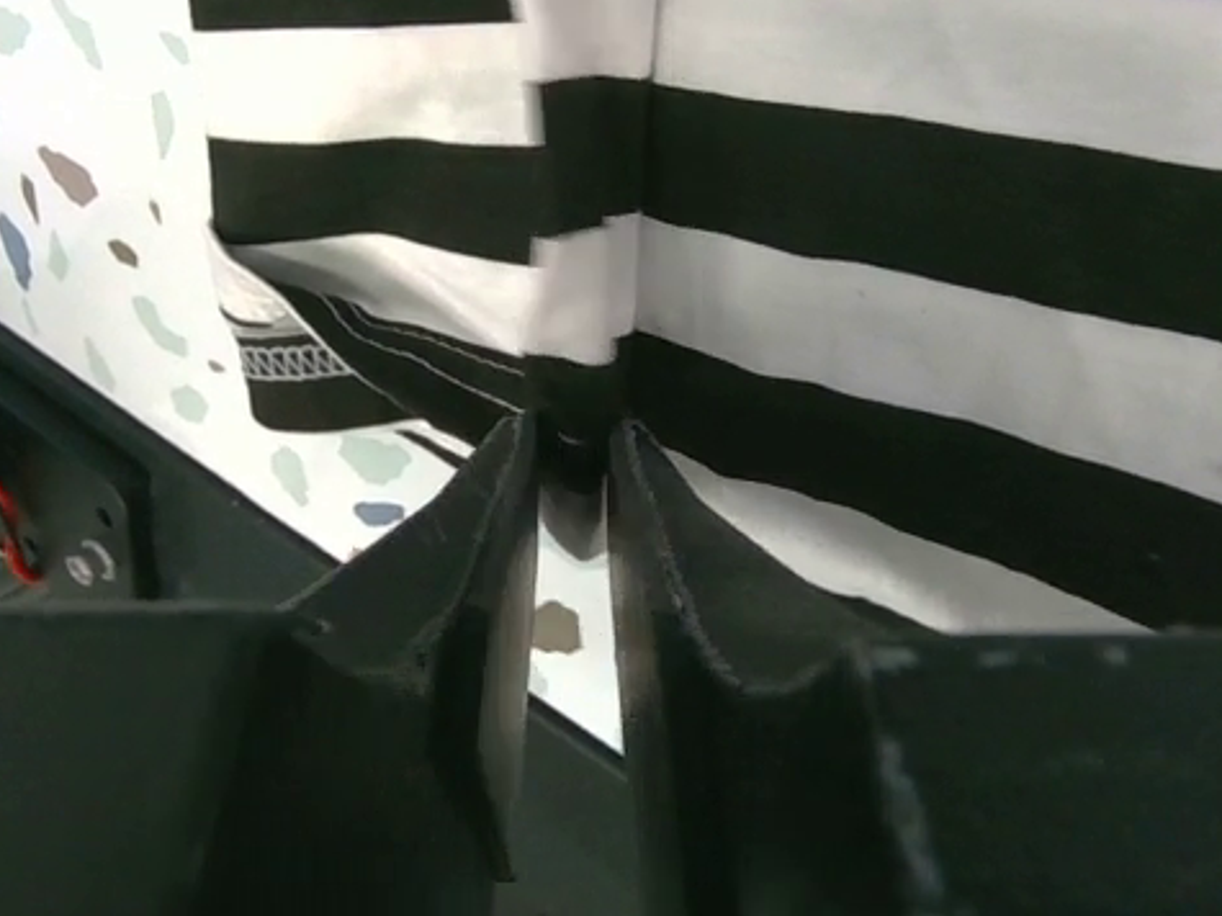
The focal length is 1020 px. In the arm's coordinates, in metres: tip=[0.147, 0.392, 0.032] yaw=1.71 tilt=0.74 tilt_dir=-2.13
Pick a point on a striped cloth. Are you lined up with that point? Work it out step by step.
Striped cloth: pixel (847, 86)
Spot straight below the gripper: (580, 435)
Offset right in the image ≈ 0.030 m
Offset up in the image ≈ 0.053 m
Image right, in the arm's axes = (cos(yaw), sin(yaw)) = (cos(1.71), sin(1.71)) = (-0.139, 0.990)
Image up, in the arm's axes = (-sin(yaw), cos(yaw)) = (-0.990, -0.139)
Move = offset right * image right + offset up * image up = 0.030 * (-0.139, 0.990) + 0.053 * (-0.990, -0.139) = (-0.057, 0.022) m
New position = tip + move = (0.147, 0.392) + (-0.057, 0.022) = (0.090, 0.414) m
Length of the move = sqrt((-0.057)^2 + 0.022^2) = 0.061 m
Lined up (within 0.02 m)? 0.061 >= 0.02, so no
